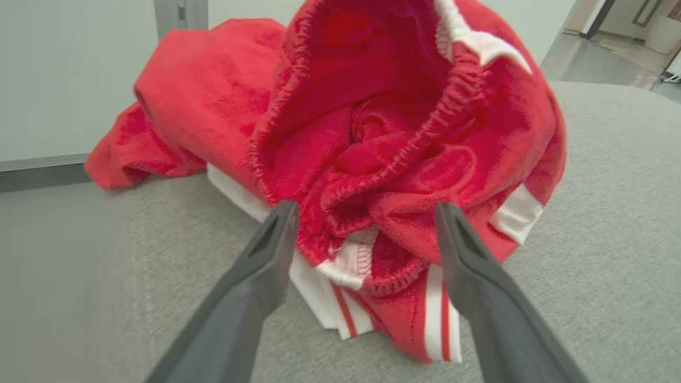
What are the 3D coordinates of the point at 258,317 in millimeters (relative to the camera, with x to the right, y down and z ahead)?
(-18, 29, 79)

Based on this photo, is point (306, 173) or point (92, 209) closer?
point (306, 173)

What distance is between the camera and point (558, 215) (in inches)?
10.33

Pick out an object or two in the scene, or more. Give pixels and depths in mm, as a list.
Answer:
- red clothing [394,113]: 162 mm

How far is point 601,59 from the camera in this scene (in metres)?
2.417

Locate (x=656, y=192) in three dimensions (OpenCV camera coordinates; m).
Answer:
(0.319, 0.001, 0.328)

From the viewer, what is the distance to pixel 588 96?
549mm

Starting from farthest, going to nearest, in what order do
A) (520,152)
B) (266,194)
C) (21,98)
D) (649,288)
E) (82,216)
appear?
(82,216) → (21,98) → (649,288) → (266,194) → (520,152)

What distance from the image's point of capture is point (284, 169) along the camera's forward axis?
6.36 inches

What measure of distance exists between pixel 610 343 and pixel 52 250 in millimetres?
707

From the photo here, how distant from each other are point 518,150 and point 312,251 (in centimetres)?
9.1

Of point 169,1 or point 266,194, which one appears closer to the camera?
point 266,194

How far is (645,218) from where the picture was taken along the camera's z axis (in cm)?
28.6

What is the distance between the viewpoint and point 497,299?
0.073 metres

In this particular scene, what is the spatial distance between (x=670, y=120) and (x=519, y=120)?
650mm

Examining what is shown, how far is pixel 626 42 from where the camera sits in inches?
116.95

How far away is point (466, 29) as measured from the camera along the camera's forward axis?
0.399ft

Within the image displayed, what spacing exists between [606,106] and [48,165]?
95.2cm
